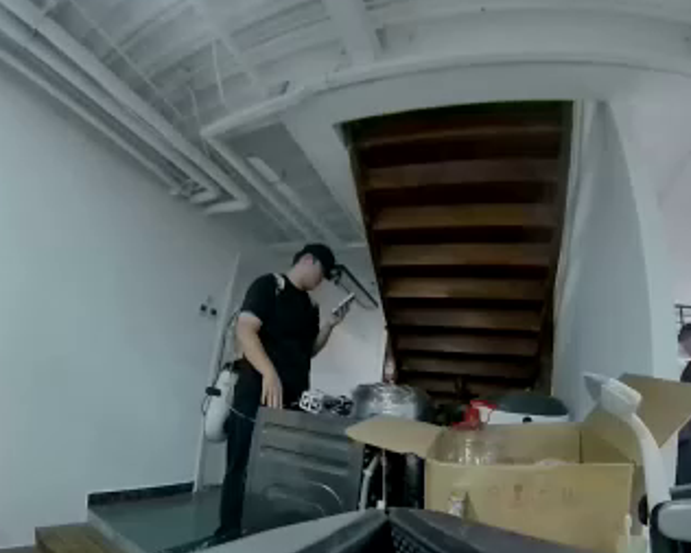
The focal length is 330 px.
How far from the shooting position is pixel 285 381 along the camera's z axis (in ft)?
5.225

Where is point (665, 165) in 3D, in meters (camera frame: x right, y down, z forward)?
(2.710, -1.141, 2.133)

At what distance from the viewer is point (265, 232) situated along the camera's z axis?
10.941 ft

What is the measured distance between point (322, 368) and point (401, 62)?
408.2cm

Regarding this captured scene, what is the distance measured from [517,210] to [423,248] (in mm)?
687

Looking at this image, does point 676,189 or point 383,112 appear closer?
point 383,112

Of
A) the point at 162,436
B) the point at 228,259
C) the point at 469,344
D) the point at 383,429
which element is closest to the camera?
the point at 383,429

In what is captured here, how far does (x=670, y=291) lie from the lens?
2.783ft

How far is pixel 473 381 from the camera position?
2770 millimetres

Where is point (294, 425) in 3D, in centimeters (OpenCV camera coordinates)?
(-21.2, 57.4, 120.0)

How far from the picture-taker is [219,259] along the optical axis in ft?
9.426

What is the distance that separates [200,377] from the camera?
255.0cm

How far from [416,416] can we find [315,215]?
1.789m

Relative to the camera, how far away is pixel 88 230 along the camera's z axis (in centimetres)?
184.4

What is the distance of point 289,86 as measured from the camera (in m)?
1.888

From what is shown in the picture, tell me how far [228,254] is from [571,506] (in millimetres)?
2987

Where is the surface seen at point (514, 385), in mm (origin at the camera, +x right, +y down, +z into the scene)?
(1526, 947, 2605)

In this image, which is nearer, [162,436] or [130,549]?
[130,549]

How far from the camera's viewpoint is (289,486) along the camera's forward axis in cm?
109.6

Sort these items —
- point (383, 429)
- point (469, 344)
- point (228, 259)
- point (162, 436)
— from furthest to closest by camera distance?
1. point (228, 259)
2. point (469, 344)
3. point (162, 436)
4. point (383, 429)

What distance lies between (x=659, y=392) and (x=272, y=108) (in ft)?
6.745

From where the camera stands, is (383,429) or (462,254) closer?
(383,429)

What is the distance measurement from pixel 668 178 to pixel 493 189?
6.803 ft
